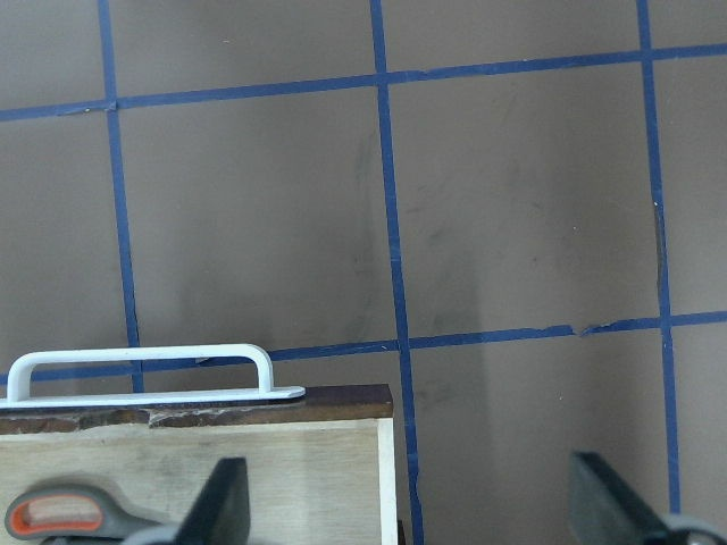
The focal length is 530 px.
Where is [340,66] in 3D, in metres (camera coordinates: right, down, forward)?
(-0.027, -0.182, 0.470)

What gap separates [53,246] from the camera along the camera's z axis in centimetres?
47.6

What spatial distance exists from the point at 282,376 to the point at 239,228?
0.459 feet

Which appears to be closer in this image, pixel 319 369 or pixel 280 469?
pixel 280 469

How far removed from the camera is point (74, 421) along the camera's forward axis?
299 millimetres

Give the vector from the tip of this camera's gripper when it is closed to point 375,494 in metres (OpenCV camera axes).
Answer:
(-0.007, 0.092, 0.194)

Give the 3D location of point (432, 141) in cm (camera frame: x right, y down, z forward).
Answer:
(5.6, -11.5, 47.2)

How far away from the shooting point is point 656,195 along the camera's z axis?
47.3 cm

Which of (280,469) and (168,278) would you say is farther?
(168,278)

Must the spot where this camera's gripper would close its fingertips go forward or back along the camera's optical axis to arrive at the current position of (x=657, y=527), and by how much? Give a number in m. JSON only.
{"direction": "back", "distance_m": 0.050}

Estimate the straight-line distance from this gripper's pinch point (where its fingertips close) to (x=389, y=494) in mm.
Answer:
193

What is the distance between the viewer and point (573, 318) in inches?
18.80

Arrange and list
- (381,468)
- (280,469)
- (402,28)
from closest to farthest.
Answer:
(381,468), (280,469), (402,28)

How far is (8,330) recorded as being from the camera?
0.479 metres

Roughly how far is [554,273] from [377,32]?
0.882 ft

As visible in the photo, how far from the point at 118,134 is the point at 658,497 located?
59.5 cm

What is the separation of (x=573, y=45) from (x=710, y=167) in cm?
16.6

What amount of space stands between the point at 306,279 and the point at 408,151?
148 millimetres

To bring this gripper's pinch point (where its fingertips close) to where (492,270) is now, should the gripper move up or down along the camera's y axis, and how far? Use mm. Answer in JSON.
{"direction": "up", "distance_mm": 59}

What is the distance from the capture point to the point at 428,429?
481mm

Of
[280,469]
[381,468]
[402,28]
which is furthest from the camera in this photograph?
[402,28]

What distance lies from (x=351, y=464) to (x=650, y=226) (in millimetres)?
338

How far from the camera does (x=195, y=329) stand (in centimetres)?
47.9

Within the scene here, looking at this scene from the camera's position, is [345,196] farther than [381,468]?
Yes

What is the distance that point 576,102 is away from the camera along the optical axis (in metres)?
0.470

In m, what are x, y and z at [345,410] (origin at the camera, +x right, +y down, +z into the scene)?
(-0.014, 0.081, 0.300)

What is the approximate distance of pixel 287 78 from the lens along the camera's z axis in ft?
1.543
